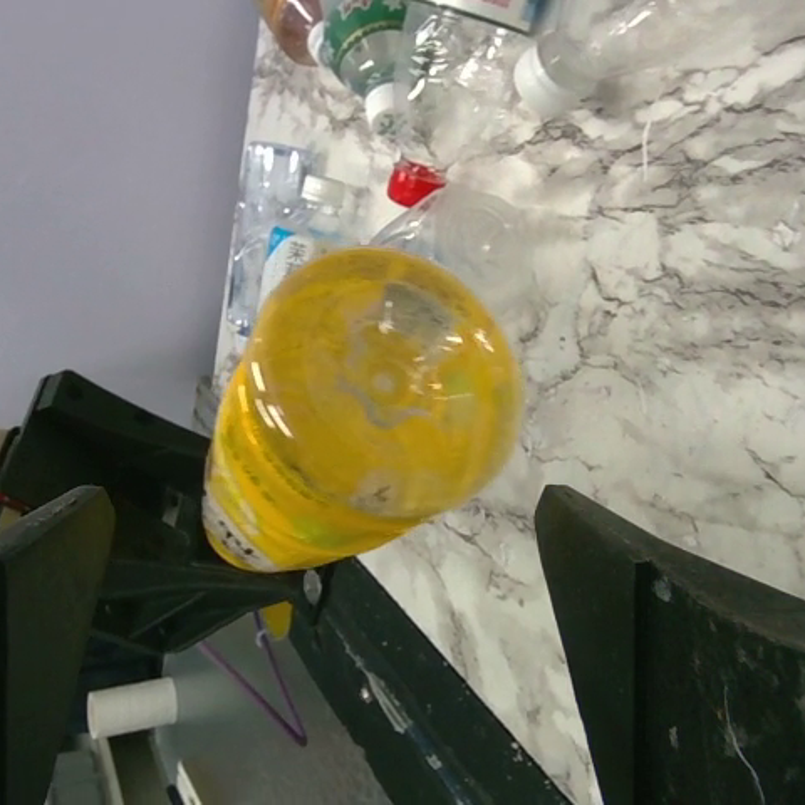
> The yellow bottle stays put while the red cap located at (413, 183) is moved to it. Is that move closer to the camera or farther from the camera?
closer
> Ignoring horizontal offset, is the yellow bottle down or up from the red cap located at (413, 183) in the frame?
down
> Looking at this photo, which direction (right or left) should the gripper shift to avoid the yellow bottle?
left
> From the gripper, is the red cap located at (413, 183) toward the left or right edge of the image?
right
